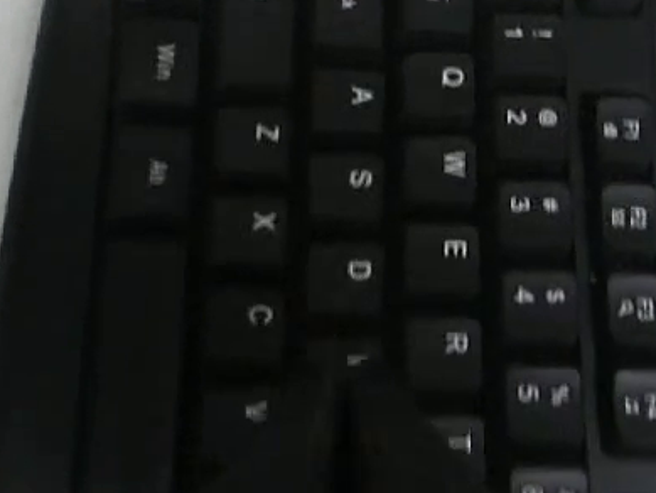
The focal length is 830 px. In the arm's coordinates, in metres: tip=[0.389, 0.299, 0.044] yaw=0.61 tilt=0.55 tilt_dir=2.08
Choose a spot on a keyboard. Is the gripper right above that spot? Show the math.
Keyboard: pixel (328, 139)
Going straight down, the gripper lands at: (325, 447)
Offset right in the picture ≈ 0.000 m
Offset up in the picture ≈ 0.061 m
Picture right, in the arm's axes = (cos(yaw), sin(yaw)) = (cos(0.61), sin(0.61)) = (0.820, 0.573)
Picture up, in the arm's axes = (-sin(yaw), cos(yaw)) = (-0.573, 0.820)
Move = offset right · picture right + offset up · picture up = 0.000 · (0.820, 0.573) + 0.061 · (-0.573, 0.820) = (-0.035, 0.050) m
Goal = tip + move = (0.389, 0.299) + (-0.035, 0.050) = (0.354, 0.349) m
Length of the move = √((-0.035)² + 0.050²) = 0.061 m
Lined up (within 0.02 m)? 0.061 ≥ 0.02, so no
